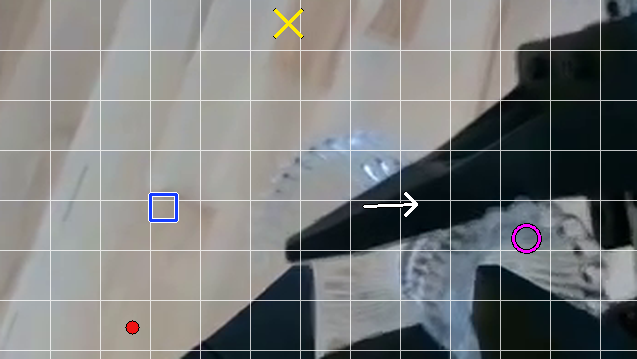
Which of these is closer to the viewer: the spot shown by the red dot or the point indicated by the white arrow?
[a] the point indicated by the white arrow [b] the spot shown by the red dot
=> [a]
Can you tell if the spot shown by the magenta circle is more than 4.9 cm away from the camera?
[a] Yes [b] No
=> [a]
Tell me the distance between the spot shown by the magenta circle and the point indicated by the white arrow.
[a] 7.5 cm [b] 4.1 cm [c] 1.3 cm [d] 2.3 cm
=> [d]
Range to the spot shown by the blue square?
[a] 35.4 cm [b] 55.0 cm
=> [a]
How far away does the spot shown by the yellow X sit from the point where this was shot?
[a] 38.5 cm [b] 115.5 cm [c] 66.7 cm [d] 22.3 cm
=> [a]
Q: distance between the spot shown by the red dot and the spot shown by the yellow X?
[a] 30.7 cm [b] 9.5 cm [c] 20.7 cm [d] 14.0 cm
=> [c]
